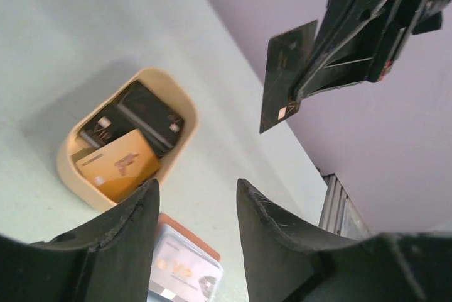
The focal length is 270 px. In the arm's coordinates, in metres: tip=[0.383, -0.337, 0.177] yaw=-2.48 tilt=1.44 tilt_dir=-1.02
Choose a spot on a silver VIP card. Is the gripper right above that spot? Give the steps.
Silver VIP card: pixel (186, 272)
Spot straight below the gripper: (87, 236)
Error right in the picture ≈ 0.111 m
Error up in the picture ≈ -0.025 m
Picture right, in the arm's axes = (cos(yaw), sin(yaw)) = (cos(-2.48), sin(-2.48)) = (-0.789, -0.614)
Picture up, in the arm's axes = (-sin(yaw), cos(yaw)) = (0.614, -0.789)
Move = error right × picture right + error up × picture up = 0.111 × (-0.789, -0.614) + (-0.025) × (0.614, -0.789) = (-0.103, -0.048) m
Goal = tip + move = (0.383, -0.337) + (-0.103, -0.048) = (0.280, -0.385) m
Distance to move = √((-0.103)² + (-0.048)²) = 0.114 m
Lined up (within 0.02 m)? 0.114 ≥ 0.02, so no
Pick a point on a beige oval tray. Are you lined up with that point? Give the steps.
Beige oval tray: pixel (153, 77)
Spot straight below the gripper: (87, 236)
Error right in the picture ≈ 0.033 m
Error up in the picture ≈ 0.201 m
Picture right, in the arm's axes = (cos(yaw), sin(yaw)) = (cos(-2.48), sin(-2.48)) = (-0.789, -0.614)
Picture up, in the arm's axes = (-sin(yaw), cos(yaw)) = (0.614, -0.789)
Move = error right × picture right + error up × picture up = 0.033 × (-0.789, -0.614) + 0.201 × (0.614, -0.789) = (0.097, -0.179) m
Goal = tip + move = (0.383, -0.337) + (0.097, -0.179) = (0.480, -0.516) m
Distance to move = √(0.097² + (-0.179)²) = 0.204 m
Lined up (within 0.02 m)? 0.204 ≥ 0.02, so no
